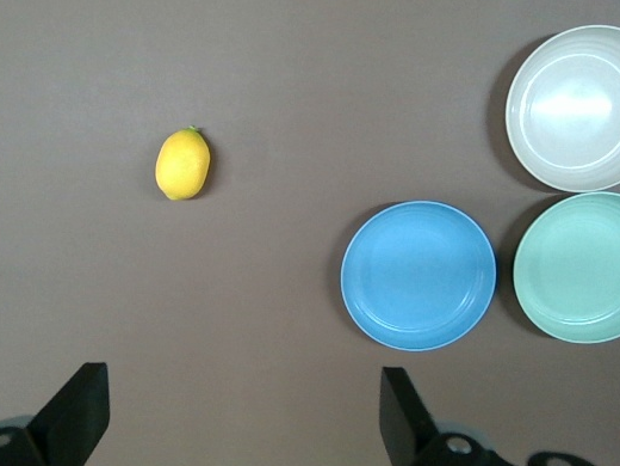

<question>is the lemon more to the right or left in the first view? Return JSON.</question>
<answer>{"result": "left"}</answer>
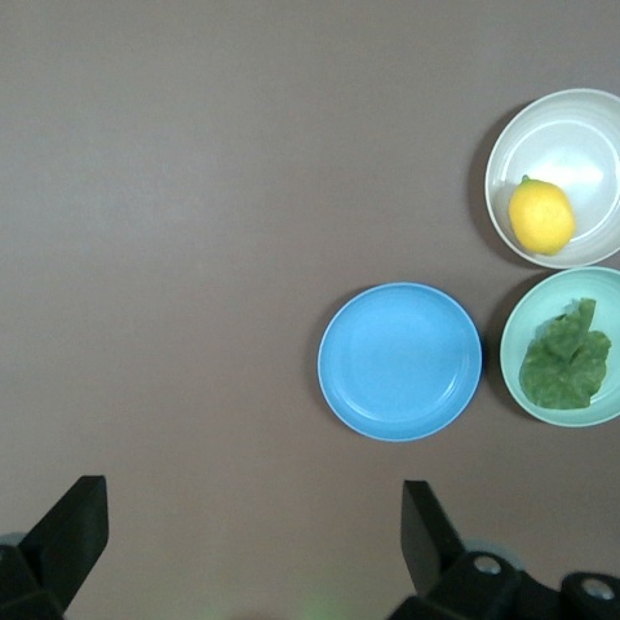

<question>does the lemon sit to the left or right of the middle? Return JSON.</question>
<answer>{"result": "right"}</answer>
